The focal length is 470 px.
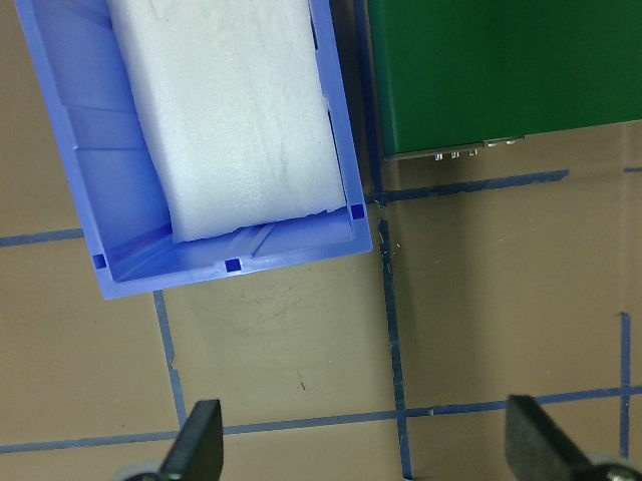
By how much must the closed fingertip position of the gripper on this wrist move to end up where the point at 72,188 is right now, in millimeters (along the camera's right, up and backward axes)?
(-189, 95, -166)

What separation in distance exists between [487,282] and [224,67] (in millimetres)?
326

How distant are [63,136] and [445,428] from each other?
1.503 feet

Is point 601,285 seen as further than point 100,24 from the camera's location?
Yes

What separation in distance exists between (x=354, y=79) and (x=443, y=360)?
0.300 meters

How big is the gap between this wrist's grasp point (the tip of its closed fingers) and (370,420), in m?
0.378

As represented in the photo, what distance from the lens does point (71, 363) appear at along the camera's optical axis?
1.659 ft

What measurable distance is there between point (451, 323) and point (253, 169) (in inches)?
10.06

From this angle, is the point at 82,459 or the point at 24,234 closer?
the point at 24,234

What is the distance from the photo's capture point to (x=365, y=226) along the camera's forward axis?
0.325m

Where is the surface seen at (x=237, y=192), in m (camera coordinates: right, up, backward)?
(-0.080, 0.045, -0.428)

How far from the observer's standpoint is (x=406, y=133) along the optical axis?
37.6cm

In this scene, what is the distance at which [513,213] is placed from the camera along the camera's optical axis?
459 millimetres

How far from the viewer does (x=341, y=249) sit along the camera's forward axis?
0.327 meters

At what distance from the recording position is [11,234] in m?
0.478

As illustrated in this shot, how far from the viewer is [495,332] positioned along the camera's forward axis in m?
0.485

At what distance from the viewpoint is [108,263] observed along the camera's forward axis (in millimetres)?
338

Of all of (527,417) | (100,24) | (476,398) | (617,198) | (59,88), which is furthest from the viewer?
(476,398)

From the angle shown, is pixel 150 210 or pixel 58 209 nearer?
pixel 150 210

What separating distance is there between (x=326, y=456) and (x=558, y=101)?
0.424 m

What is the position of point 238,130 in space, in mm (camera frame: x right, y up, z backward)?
(-77, 100, -417)

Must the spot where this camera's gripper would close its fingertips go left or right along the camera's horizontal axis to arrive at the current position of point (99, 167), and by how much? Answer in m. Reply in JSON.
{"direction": "left", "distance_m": 0.180}

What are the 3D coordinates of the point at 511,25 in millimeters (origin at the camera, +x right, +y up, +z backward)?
(144, 168, -358)

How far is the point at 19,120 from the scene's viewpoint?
1.492ft

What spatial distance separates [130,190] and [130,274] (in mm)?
76

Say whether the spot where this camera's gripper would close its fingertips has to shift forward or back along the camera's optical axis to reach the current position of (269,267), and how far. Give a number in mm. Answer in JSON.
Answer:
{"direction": "forward", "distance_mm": 171}

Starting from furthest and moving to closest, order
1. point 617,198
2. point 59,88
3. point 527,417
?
1. point 617,198
2. point 59,88
3. point 527,417
